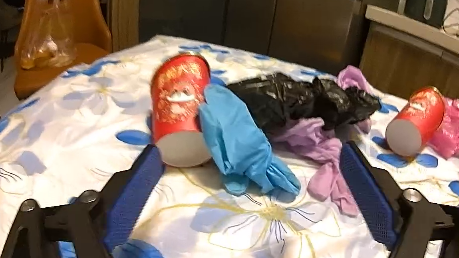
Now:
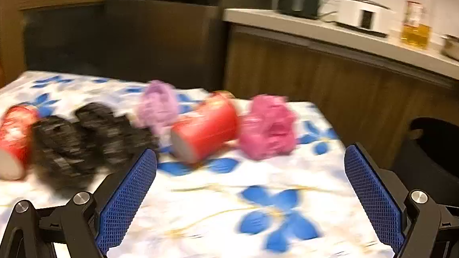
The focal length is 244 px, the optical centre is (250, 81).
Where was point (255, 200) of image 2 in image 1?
[458, 194]
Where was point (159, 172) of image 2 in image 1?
[380, 163]
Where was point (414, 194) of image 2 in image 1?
on the gripper
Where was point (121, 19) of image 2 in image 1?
[250, 1]
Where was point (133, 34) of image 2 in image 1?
[264, 17]
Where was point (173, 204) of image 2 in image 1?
hidden
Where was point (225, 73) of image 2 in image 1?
hidden
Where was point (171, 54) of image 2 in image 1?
[307, 43]
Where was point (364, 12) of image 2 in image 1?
out of view
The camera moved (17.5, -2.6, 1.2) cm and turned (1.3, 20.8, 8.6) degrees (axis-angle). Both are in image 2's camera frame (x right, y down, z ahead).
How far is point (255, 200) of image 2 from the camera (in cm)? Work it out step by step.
Same point in image 1: (458, 194)
Lens distortion: too large to triangulate
Depth: about 24.5 cm
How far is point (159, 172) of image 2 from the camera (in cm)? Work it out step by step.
Same point in image 1: (380, 163)
Lens distortion: too large to triangulate
Depth: about 26.0 cm
